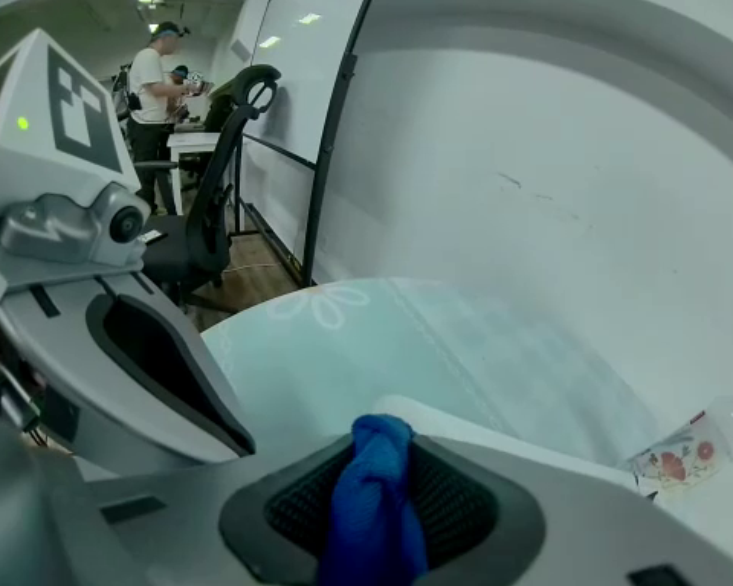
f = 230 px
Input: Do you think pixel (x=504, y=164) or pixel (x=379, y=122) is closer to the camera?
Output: pixel (x=504, y=164)
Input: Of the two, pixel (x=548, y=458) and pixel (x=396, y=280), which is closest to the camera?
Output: pixel (x=548, y=458)
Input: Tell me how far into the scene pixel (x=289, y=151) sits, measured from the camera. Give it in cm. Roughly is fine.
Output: 74 centimetres
